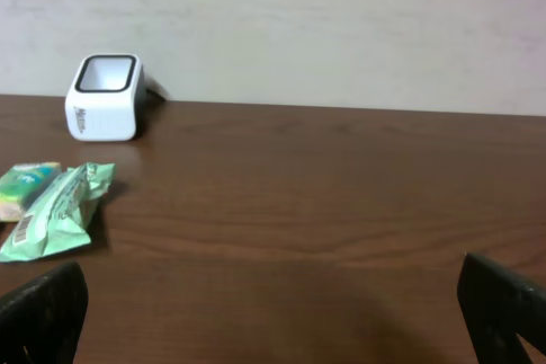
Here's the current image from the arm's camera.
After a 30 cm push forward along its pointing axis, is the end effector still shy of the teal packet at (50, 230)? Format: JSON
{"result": false}
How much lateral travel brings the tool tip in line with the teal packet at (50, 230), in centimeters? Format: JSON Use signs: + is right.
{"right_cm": -17.8}
